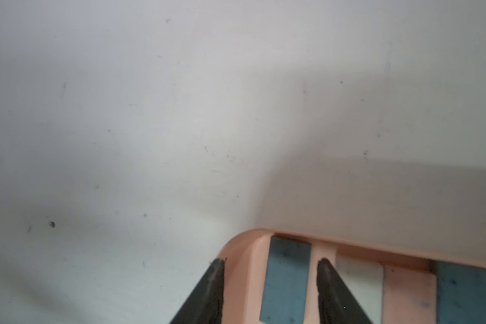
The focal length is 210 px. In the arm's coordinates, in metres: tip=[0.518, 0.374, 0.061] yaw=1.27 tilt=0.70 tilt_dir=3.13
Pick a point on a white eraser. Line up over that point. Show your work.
White eraser: pixel (360, 287)
Going straight down, the gripper lands at: (283, 253)
Offset right in the image ≈ 0.042 m
Offset up in the image ≈ -0.014 m
Image right, in the arm's axes = (cos(yaw), sin(yaw)) = (cos(1.27), sin(1.27)) = (0.296, 0.955)
Image up, in the arm's axes = (-sin(yaw), cos(yaw)) = (-0.955, 0.296)
Move = offset right × image right + offset up × image up = 0.042 × (0.296, 0.955) + (-0.014) × (-0.955, 0.296) = (0.026, 0.036) m
New position = tip + move = (0.518, 0.374) + (0.026, 0.036) = (0.544, 0.410) m
Length of the move = √(0.026² + 0.036²) = 0.044 m
Already lined up (within 0.02 m)? 0.044 ≥ 0.02, so no
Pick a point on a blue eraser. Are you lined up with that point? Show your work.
Blue eraser: pixel (285, 283)
Going straight down, the gripper lands at: (283, 253)
Offset right in the image ≈ 0.002 m
Offset up in the image ≈ -0.015 m
Image right, in the arm's axes = (cos(yaw), sin(yaw)) = (cos(1.27), sin(1.27)) = (0.296, 0.955)
Image up, in the arm's axes = (-sin(yaw), cos(yaw)) = (-0.955, 0.296)
Move = offset right × image right + offset up × image up = 0.002 × (0.296, 0.955) + (-0.015) × (-0.955, 0.296) = (0.015, -0.003) m
New position = tip + move = (0.518, 0.374) + (0.015, -0.003) = (0.533, 0.371) m
Length of the move = √(0.015² + (-0.003)²) = 0.015 m
Lined up (within 0.02 m)? 0.015 < 0.02, so yes
